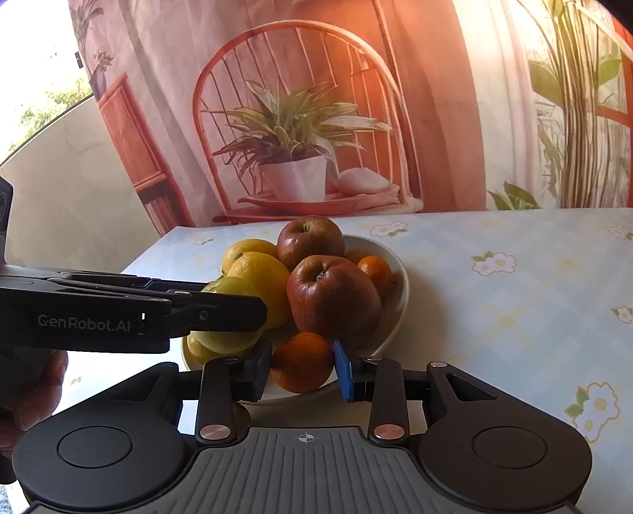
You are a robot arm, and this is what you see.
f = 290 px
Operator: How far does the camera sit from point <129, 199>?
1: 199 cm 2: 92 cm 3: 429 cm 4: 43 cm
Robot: 2
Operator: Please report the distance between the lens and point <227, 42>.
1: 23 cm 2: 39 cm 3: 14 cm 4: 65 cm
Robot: 2
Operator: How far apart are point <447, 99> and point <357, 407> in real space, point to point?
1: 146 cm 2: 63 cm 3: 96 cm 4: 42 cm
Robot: 4
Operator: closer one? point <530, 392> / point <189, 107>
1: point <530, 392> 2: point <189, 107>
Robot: 1
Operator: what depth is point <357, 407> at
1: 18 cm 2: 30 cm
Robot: 1
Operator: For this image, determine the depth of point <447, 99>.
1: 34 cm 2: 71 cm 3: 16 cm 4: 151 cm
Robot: 1
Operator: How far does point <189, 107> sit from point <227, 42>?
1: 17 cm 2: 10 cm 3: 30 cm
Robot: 1
